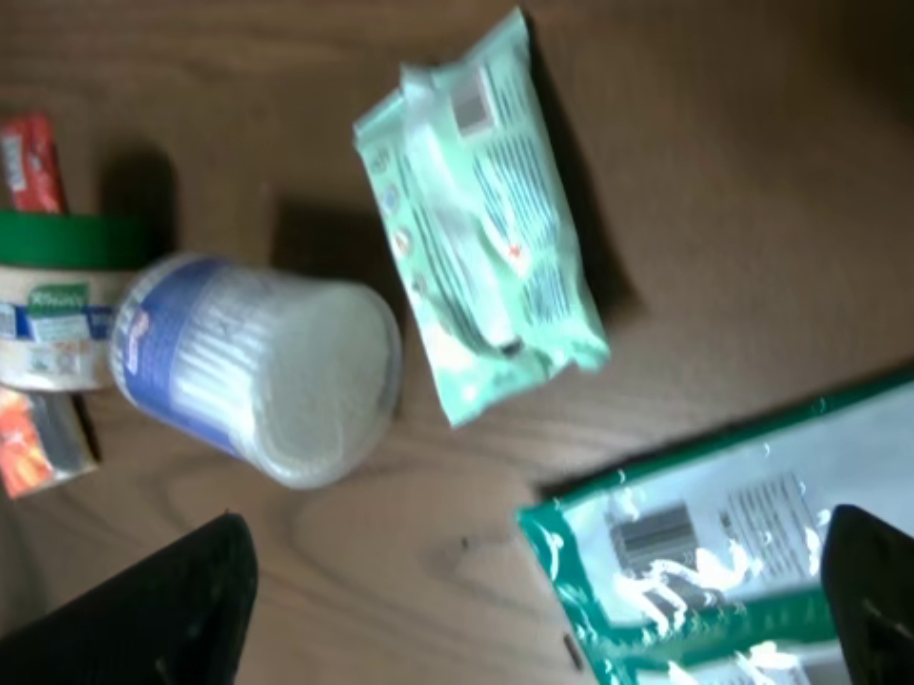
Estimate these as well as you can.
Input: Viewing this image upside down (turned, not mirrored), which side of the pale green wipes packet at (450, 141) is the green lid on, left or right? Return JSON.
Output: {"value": "right"}
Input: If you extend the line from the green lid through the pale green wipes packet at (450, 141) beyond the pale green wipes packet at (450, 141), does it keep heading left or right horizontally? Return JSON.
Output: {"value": "right"}
